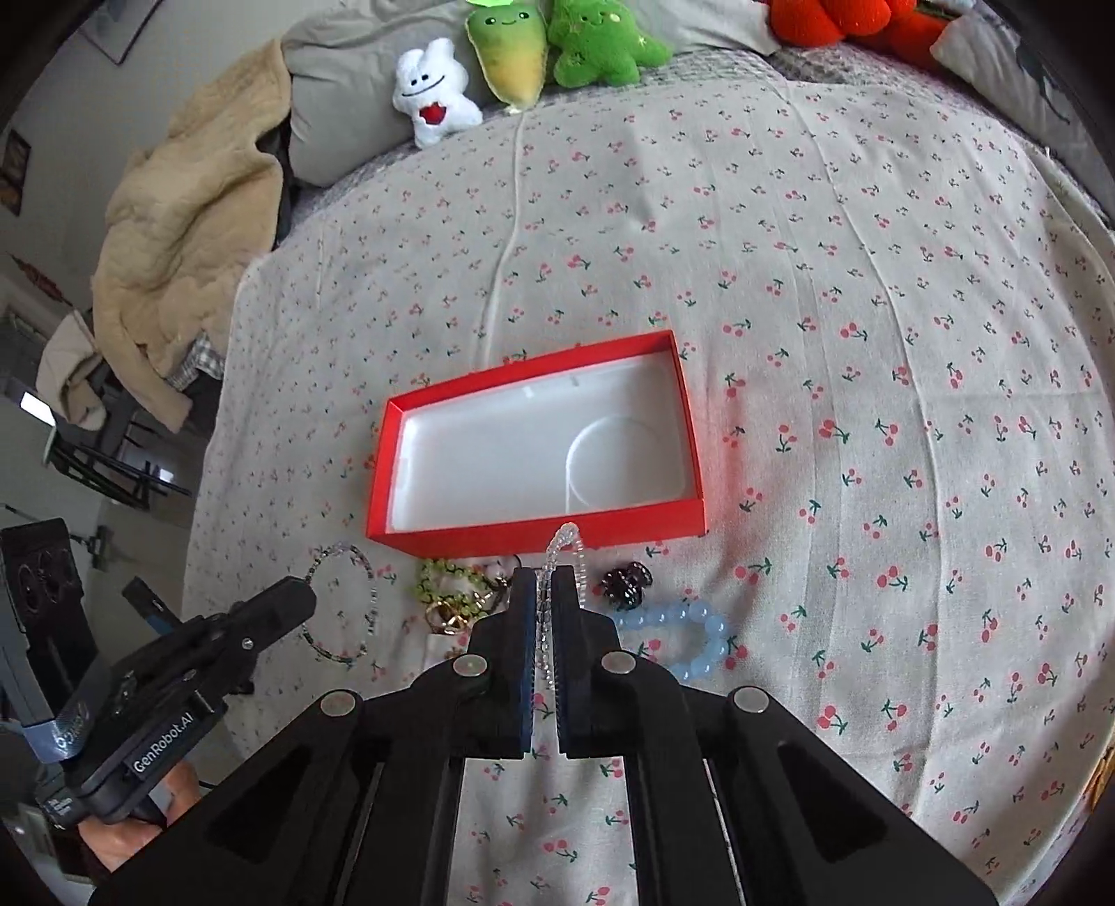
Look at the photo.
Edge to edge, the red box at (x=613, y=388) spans 10.6 cm.
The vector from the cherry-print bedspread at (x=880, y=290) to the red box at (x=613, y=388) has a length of 20.7 cm.
